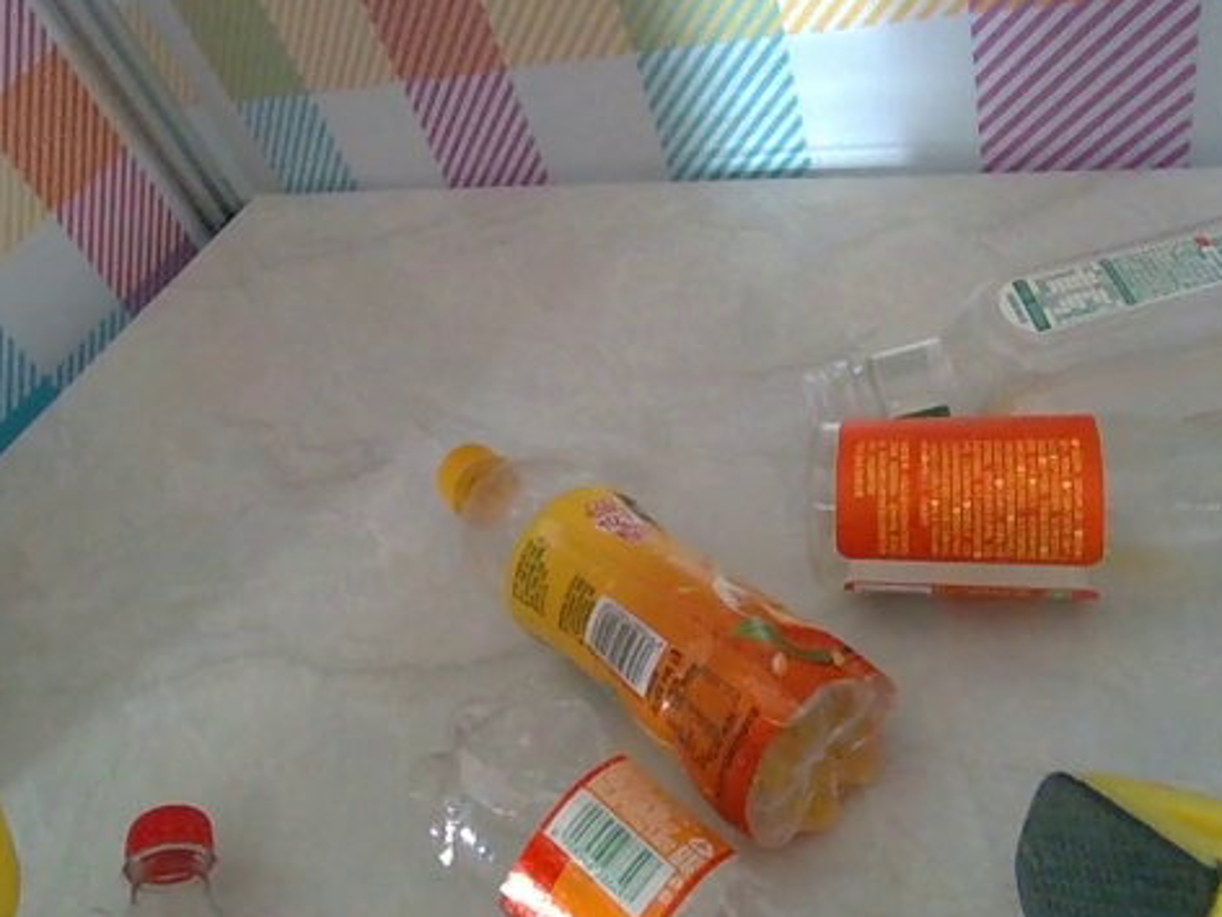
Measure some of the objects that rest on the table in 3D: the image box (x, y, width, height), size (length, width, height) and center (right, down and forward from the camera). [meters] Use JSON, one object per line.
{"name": "bottle with orange label", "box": [438, 446, 455, 401], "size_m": [0.196, 0.057, 0.063], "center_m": [-0.001, 0.054, 0.363]}

